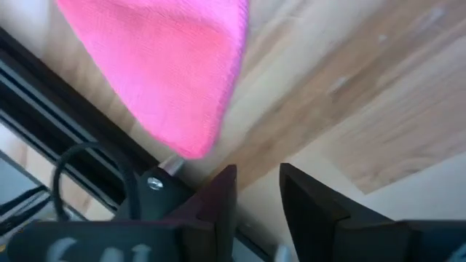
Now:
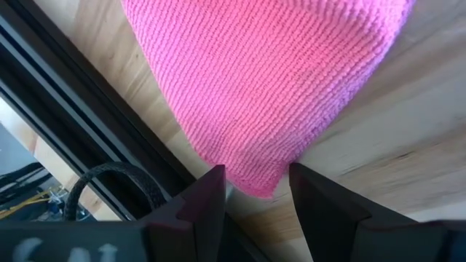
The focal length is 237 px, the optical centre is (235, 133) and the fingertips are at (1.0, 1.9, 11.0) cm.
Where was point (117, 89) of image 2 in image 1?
[84, 95]
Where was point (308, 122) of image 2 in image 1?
[214, 95]
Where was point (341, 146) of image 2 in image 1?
[242, 109]
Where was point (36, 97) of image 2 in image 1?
[21, 111]
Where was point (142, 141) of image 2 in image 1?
[109, 133]
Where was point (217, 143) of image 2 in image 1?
[162, 124]
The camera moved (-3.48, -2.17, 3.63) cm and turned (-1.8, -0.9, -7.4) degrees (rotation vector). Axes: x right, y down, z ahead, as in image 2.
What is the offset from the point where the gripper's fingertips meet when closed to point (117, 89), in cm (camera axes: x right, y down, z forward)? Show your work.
Match in image 1: (84, 95)
Lens distortion: small
Without the rotation = (84, 95) rotated by (1.8, 0.9, 7.4) degrees = (95, 69)
Disparity in x = 95 - 117 = -22 px
Pixels from centre = 95 - 235 = -140 px
Depth = (focal length × move right - pixels from centre × move ahead) / disparity = (237 × (-3.48) - (-140) × 3.63) / (-22) = (-824.76 - (-508.2)) / (-22) = -316.56 / (-22) = 14.4 cm
Right of the camera = (x - centre x) × depth / focal length = (117 - 235) × 14.4 / 237 = -7.2 cm
Down from the camera = (y - centre y) × depth / focal length = (89 - 133) × 14.4 / 237 = -2.7 cm
From the fingertips = (right, down, depth) - fingertips = (-7.2, -2.7, 14.4) - (1.0, 1.9, 11.0) = (-8.2, -4.6, 3.4) cm
Between the fingers? no
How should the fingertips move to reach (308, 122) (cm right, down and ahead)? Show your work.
Match in image 1: (214, 95)
Lens distortion: small
Without the rotation = (214, 95) rotated by (1.8, 0.9, 7.4) degrees = (223, 85)
Disparity in x = 223 - 308 = -85 px
Pixels from centre = 223 - 235 = -12 px
Depth = (focal length × move right - pixels from centre × move ahead) / disparity = (237 × (-3.48) - (-12) × 3.63) / (-85) = (-824.76 - (-43.56)) / (-85) = -781.2 / (-85) = 9.2 cm
Right of the camera = (x - centre x) × depth / focal length = (308 - 235) × 9.2 / 237 = 2.8 cm
Down from the camera = (y - centre y) × depth / focal length = (122 - 133) × 9.2 / 237 = -0.4 cm
From the fingertips = (right, down, depth) - fingertips = (2.8, -0.4, 9.2) - (1.0, 1.9, 11.0) = (1.8, -2.3, -1.8) cm
Between the fingers? no
